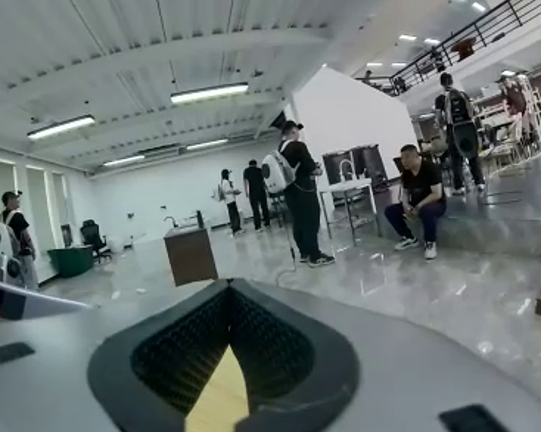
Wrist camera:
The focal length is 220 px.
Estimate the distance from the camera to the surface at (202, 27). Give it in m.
about 1.74 m
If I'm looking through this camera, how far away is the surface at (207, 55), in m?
about 2.28 m
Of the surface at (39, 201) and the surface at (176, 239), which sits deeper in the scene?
the surface at (39, 201)
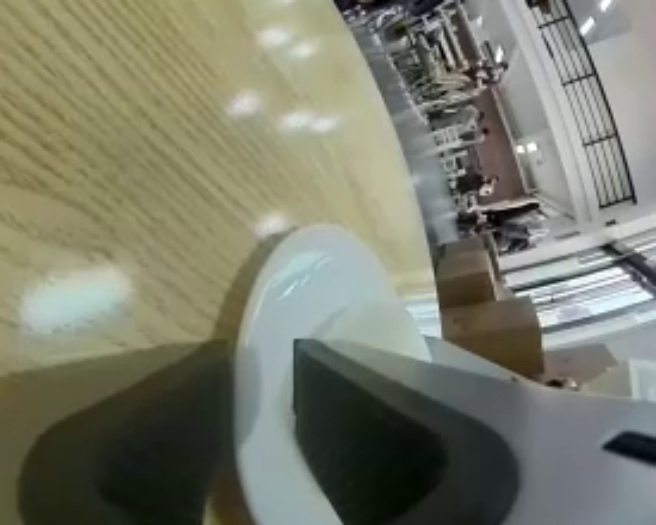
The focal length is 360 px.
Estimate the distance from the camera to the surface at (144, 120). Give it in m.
about 0.09 m
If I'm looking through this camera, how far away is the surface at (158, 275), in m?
about 0.09 m
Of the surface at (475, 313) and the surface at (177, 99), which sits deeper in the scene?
the surface at (475, 313)
